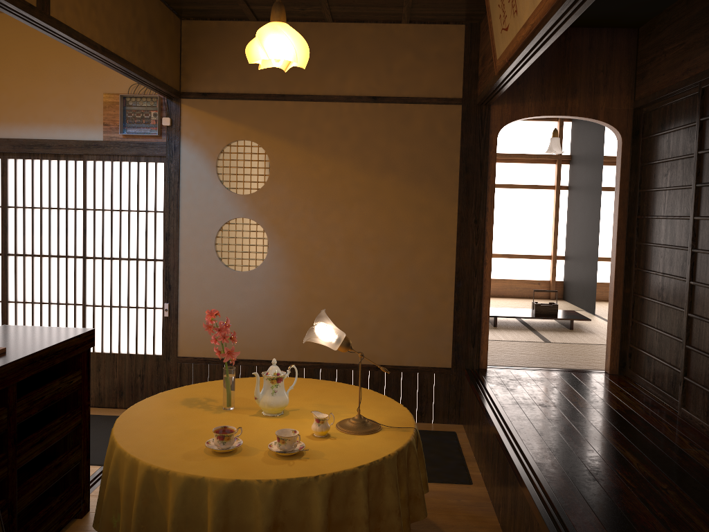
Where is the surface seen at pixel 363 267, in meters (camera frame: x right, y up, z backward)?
(0.07, -0.14, -4.72)

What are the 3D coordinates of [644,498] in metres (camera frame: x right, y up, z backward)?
(1.23, -1.06, -2.61)

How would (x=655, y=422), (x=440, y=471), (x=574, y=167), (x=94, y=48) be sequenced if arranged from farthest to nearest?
1. (x=574, y=167)
2. (x=440, y=471)
3. (x=655, y=422)
4. (x=94, y=48)

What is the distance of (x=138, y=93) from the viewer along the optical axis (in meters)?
4.70

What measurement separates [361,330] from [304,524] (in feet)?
8.65

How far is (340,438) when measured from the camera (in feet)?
8.20

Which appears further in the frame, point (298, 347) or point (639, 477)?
point (298, 347)

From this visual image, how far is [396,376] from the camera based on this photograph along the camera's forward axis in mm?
4746

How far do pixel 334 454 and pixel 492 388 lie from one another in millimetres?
2122

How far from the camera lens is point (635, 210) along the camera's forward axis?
4.57m

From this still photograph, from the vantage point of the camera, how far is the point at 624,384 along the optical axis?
14.4 feet

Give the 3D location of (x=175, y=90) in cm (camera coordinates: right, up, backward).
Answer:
(-134, 118, -459)

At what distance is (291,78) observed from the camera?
15.3 feet

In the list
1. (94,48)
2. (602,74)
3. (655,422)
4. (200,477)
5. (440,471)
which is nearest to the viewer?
(200,477)

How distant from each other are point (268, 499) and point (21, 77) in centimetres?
414

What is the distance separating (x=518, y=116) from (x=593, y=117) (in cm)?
55

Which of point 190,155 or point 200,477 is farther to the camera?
point 190,155

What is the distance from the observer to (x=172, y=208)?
15.6ft

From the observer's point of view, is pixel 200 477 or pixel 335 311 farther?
pixel 335 311

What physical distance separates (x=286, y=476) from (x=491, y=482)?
5.82ft

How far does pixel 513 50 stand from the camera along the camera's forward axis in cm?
320

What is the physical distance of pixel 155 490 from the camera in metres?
2.18

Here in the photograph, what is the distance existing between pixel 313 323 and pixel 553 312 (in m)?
3.17
